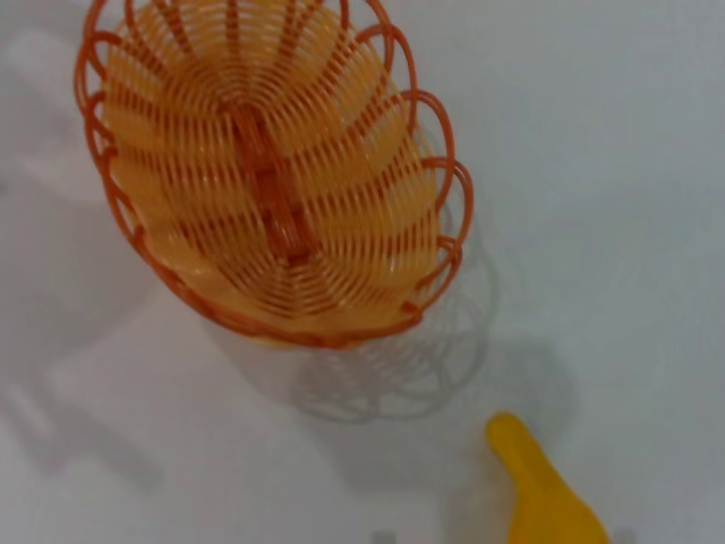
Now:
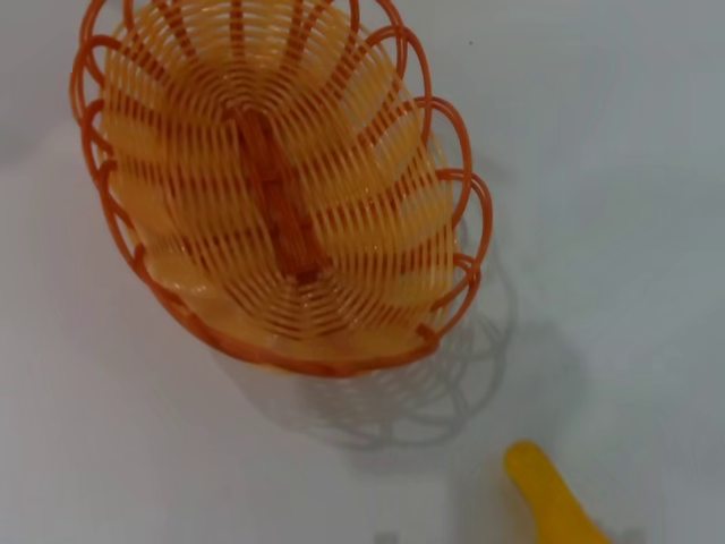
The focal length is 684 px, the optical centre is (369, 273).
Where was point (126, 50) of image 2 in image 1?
[126, 46]
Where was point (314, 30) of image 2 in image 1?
[306, 28]
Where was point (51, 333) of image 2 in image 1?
[54, 312]
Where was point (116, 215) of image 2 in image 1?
[117, 198]
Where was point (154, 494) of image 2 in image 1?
[152, 463]
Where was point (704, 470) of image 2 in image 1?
[677, 444]
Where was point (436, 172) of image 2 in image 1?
[421, 161]
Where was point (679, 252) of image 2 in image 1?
[654, 240]
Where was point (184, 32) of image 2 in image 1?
[181, 30]
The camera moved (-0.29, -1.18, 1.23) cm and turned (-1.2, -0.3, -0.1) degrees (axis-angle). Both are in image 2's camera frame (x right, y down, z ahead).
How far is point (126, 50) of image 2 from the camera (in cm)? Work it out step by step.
Same point in image 1: (126, 46)
Lens distortion: small
Without the rotation = (126, 46) rotated by (1.2, 0.3, 0.1) degrees = (129, 30)
Disparity in y = 30 − 50 = -20 px
Pixels from centre = 30 − 273 = -243 px
Depth = (focal length × move down − pixels from centre × move ahead) ÷ disparity = (684 × (-1.18) − (-243) × 1.23) ÷ (-20) = (-807.12 − (-298.89)) ÷ (-20) = -508.23 ÷ (-20) = 25.4 cm
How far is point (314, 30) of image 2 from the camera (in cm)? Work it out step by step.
Same point in image 1: (306, 28)
Lens distortion: small
Without the rotation = (306, 28) rotated by (1.2, 0.3, 0.1) degrees = (310, 12)
Disparity in y = 12 − 30 = -18 px
Pixels from centre = 12 − 273 = -261 px
Depth = (focal length × move down − pixels from centre × move ahead) ÷ disparity = (684 × (-1.18) − (-261) × 1.23) ÷ (-18) = (-807.12 − (-321.03)) ÷ (-18) = -486.09 ÷ (-18) = 27.0 cm
